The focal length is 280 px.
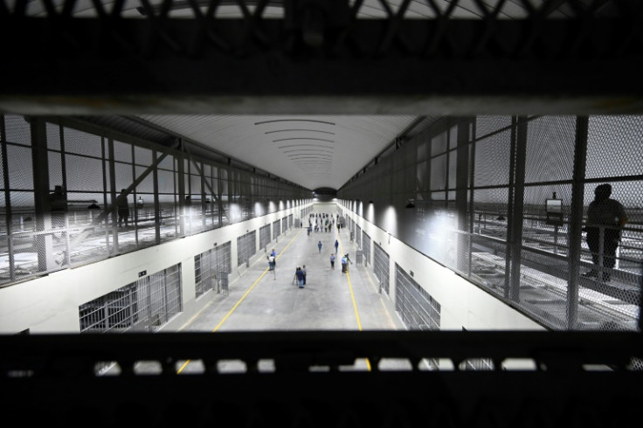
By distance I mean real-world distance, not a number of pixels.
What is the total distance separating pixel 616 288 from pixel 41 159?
12.4 m

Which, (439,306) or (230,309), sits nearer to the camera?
(439,306)

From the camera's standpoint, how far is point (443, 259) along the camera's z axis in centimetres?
834

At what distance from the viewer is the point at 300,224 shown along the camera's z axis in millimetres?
58938

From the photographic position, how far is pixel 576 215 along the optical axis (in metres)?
4.29

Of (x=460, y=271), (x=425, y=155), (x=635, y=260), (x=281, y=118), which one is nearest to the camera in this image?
(x=635, y=260)

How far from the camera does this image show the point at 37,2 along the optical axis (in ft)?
19.0

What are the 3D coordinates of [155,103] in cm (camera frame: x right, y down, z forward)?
(-101, -67, 171)

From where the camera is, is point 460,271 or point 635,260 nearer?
point 635,260

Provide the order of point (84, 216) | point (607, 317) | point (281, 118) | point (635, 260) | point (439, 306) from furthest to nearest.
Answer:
point (84, 216) > point (281, 118) > point (439, 306) > point (607, 317) > point (635, 260)

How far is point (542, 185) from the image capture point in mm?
5043

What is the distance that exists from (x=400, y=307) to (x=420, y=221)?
4867mm

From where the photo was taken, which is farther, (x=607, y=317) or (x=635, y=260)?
(x=607, y=317)

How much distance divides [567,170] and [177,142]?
14845 millimetres

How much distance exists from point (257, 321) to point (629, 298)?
12.5m

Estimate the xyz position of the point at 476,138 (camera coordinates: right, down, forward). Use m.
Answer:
(3.94, -1.92, 7.14)

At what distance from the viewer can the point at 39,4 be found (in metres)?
6.31

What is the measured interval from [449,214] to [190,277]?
12.5 meters

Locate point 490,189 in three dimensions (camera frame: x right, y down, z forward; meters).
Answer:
(3.92, -0.58, 6.52)

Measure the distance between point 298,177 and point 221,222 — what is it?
27313 millimetres

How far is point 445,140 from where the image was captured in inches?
362

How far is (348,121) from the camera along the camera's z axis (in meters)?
13.3

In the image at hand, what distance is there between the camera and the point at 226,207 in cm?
2111
